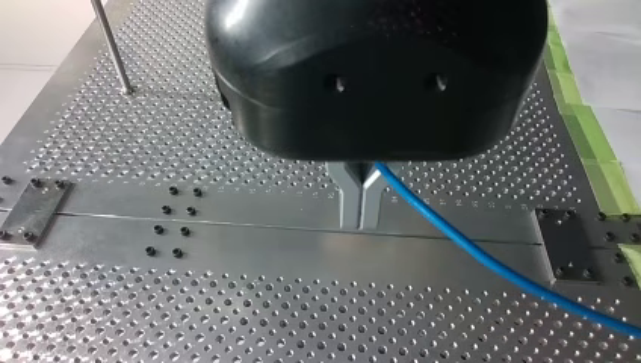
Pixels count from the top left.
[INFO] sensor-to-spot at (30, 273) distance (millimeters): 502
[INFO] sensor-to-spot at (161, 77) distance (millimeters): 729
[INFO] sensor-to-spot at (328, 250) distance (millimeters): 525
[INFO] sensor-to-spot at (114, 236) distance (millimeters): 530
[INFO] sensor-to-spot at (180, 207) distance (millimeters): 560
[INFO] sensor-to-spot at (306, 309) distance (millimeters): 481
[INFO] measured depth of the spot at (105, 168) (millimeters): 600
